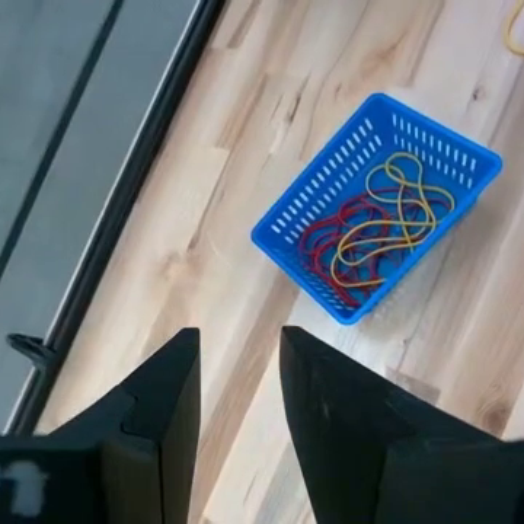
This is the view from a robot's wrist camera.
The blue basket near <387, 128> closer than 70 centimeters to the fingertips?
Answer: Yes.
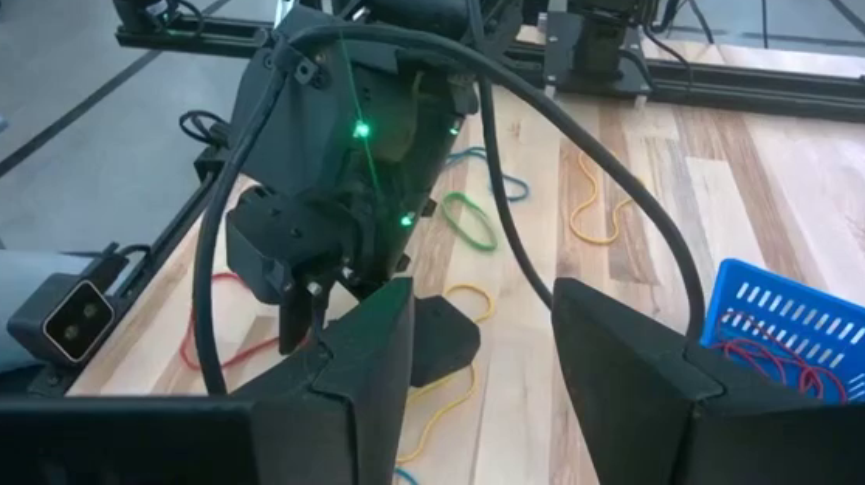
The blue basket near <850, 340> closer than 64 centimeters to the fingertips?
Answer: Yes.
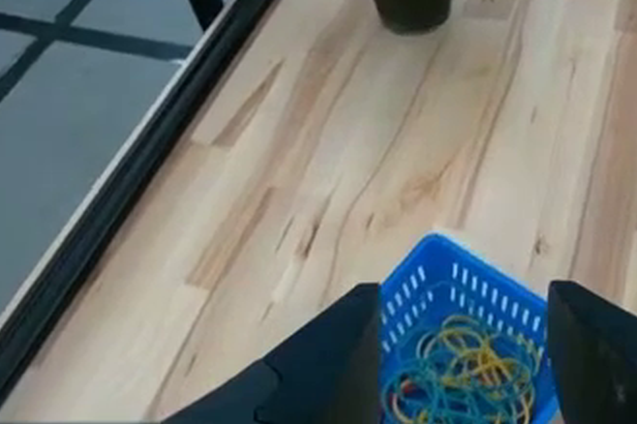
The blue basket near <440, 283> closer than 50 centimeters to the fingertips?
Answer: Yes.
